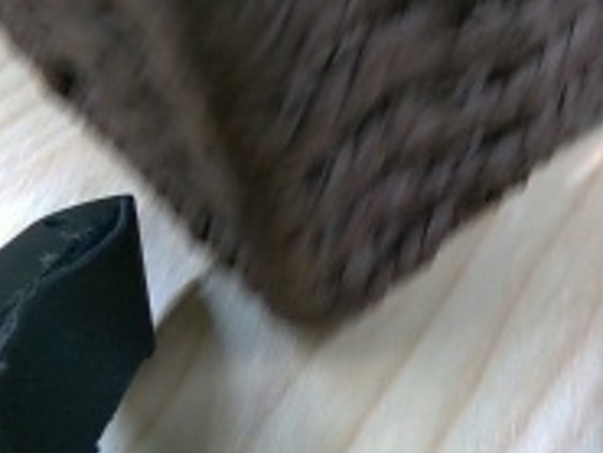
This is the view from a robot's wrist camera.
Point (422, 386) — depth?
~3.6 inches

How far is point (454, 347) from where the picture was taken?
~3.7 inches

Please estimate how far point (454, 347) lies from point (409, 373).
~0.3 inches

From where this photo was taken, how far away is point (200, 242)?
~3.8 inches

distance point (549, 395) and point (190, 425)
~1.9 inches

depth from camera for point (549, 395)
~3.5 inches

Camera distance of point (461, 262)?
~3.9 inches

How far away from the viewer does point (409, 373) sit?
~3.7 inches

